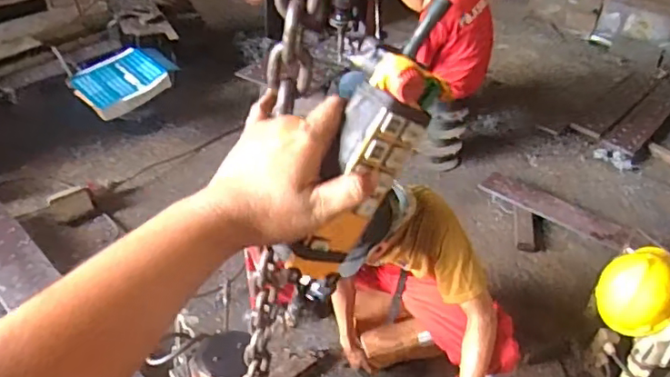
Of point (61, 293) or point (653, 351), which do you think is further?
point (653, 351)

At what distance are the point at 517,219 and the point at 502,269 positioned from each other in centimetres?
29.3

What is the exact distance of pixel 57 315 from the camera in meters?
0.314

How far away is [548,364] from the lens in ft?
6.890

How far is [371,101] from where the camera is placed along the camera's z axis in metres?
0.411

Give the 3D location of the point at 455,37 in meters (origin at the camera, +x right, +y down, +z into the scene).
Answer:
(0.539, -0.670, 2.553)

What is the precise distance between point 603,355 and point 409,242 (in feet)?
2.590

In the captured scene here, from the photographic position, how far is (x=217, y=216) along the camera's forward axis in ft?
1.251

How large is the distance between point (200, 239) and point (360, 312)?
1.564 m

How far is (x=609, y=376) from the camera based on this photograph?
5.739 feet

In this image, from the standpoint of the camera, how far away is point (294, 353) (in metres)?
2.035

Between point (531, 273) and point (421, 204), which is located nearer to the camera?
point (421, 204)

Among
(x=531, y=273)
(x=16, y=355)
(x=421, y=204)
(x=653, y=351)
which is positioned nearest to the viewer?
(x=16, y=355)

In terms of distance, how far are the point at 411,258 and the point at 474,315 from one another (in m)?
0.213

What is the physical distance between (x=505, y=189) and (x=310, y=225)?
2608 mm

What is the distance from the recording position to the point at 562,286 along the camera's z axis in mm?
2465

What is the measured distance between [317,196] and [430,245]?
109.3 centimetres

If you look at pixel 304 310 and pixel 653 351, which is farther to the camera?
pixel 304 310

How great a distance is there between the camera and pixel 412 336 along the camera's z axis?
1841 millimetres

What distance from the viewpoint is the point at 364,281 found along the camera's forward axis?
185.1 centimetres

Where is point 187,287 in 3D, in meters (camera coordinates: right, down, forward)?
(-0.097, 0.065, 0.382)

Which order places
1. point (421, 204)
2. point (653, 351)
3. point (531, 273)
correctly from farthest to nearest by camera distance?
point (531, 273) → point (653, 351) → point (421, 204)

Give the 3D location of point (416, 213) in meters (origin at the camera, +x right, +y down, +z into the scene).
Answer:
(0.205, 0.063, 1.431)
